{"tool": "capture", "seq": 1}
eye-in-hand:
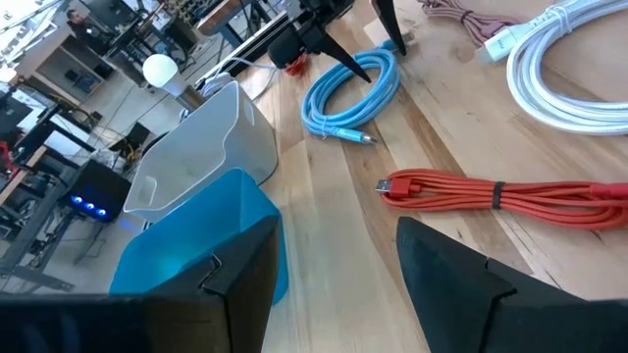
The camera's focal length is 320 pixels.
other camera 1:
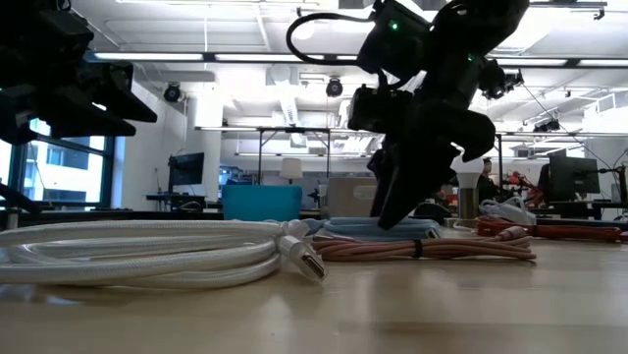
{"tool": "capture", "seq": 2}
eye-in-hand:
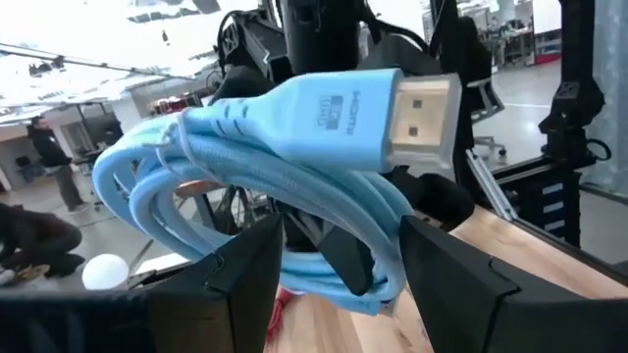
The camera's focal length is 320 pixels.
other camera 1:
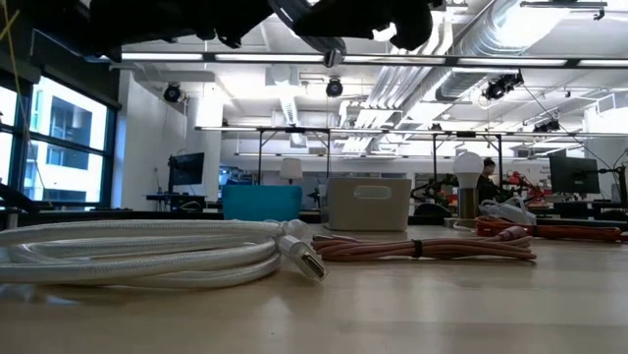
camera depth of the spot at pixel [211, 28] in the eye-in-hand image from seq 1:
1.66 m.
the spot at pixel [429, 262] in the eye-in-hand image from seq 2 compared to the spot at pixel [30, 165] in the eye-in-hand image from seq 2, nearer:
The spot at pixel [429, 262] in the eye-in-hand image from seq 2.
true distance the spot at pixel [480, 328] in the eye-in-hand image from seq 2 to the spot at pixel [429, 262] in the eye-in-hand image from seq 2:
0.02 m.
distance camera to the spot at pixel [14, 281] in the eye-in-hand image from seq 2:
3.12 m.
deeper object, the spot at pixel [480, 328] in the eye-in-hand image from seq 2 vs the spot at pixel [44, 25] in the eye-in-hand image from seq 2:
The spot at pixel [44, 25] in the eye-in-hand image from seq 2.
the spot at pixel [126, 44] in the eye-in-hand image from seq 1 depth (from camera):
4.71 m.
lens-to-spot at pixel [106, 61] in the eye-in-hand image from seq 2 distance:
4.45 m.
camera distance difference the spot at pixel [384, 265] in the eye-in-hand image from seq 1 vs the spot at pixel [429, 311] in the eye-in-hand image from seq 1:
0.16 m.
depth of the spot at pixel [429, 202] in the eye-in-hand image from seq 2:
0.22 m.
